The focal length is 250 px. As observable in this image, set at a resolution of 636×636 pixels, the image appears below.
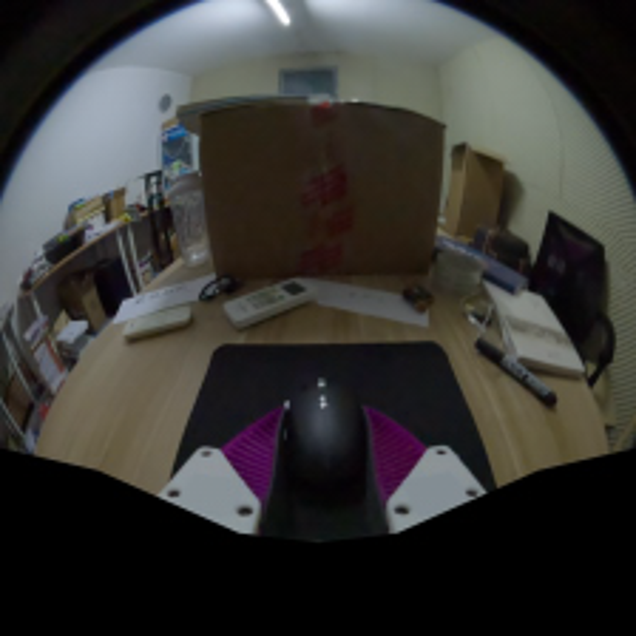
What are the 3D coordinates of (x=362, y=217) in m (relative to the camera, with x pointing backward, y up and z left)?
(-0.382, 0.165, -0.072)

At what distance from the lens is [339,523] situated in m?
0.12

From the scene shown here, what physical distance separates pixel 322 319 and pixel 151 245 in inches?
104.30

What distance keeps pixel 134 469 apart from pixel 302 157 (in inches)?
17.48

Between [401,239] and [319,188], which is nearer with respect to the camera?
[319,188]

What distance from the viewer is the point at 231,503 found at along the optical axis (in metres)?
0.06

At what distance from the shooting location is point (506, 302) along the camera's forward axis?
340 mm

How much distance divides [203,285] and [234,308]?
5.79 inches

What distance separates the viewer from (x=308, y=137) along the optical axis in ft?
1.00

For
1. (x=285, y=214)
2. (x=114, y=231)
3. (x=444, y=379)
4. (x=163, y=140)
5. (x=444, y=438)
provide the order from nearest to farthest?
(x=444, y=438), (x=444, y=379), (x=285, y=214), (x=114, y=231), (x=163, y=140)

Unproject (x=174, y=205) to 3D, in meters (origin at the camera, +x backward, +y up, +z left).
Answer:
(-0.438, 0.246, 0.316)

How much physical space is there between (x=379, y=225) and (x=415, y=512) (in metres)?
0.41

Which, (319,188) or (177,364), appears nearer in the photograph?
(177,364)

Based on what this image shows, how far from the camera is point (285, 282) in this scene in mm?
389

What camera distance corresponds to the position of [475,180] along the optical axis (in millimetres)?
1395

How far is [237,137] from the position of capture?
29.5 cm

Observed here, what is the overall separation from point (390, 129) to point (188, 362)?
1.444 feet

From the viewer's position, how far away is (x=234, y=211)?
1.204ft

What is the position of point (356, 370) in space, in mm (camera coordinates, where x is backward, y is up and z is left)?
(-241, -53, -38)

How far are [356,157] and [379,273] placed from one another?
215 millimetres

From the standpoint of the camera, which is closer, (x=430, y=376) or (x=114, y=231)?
(x=430, y=376)

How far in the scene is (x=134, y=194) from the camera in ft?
6.59

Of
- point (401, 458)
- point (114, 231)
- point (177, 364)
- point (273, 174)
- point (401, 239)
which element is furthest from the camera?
point (114, 231)
